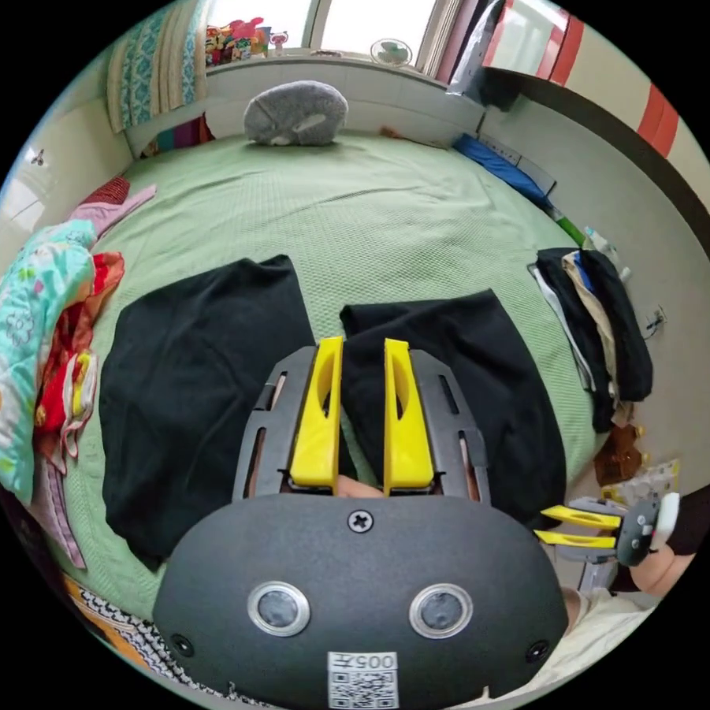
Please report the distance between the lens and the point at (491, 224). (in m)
About 0.471 metres.
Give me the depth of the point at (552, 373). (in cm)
I'd say 29.1 centimetres.
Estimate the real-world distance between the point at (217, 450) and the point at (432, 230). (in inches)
About 19.7 inches apart.
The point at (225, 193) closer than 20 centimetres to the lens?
no
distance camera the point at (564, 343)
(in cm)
About 32.0 centimetres.
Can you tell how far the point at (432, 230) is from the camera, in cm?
Approximately 39.5 centimetres.
